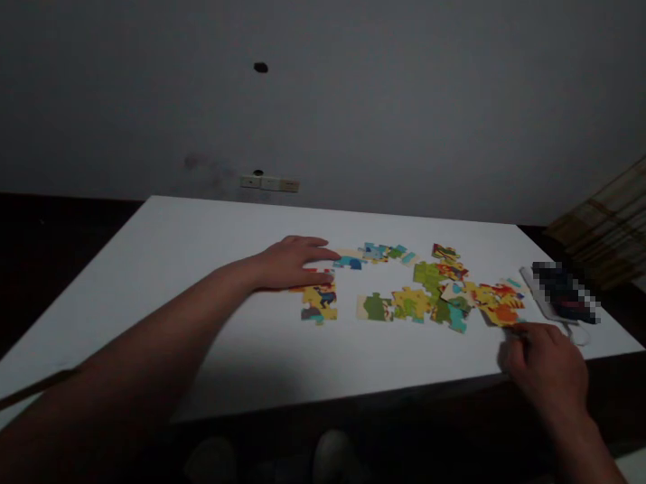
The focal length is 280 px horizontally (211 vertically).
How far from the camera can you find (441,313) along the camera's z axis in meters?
0.449

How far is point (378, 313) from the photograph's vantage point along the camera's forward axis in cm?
43.8

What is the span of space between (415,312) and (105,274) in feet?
1.473

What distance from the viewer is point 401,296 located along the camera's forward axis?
0.467 meters

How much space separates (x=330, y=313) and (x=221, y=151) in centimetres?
109.8

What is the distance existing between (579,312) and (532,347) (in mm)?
195

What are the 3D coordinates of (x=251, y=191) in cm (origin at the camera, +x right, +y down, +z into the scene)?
(-32.9, -32.0, 139.8)

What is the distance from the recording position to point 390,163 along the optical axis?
1.368 m

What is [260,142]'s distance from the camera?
1203 mm

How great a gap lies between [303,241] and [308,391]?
276mm

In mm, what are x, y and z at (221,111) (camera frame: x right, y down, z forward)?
(-383, -664, 1118)

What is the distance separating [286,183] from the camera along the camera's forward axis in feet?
4.444

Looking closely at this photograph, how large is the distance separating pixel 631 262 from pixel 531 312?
5.601 ft

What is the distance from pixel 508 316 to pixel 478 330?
0.263ft

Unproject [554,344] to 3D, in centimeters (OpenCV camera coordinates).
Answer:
(31.8, 19.1, 34.8)

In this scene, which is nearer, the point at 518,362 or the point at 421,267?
the point at 518,362

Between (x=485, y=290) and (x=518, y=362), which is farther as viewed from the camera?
(x=485, y=290)

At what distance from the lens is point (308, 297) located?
45.3cm

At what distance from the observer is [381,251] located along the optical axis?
549mm

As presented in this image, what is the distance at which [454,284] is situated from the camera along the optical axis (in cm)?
49.8
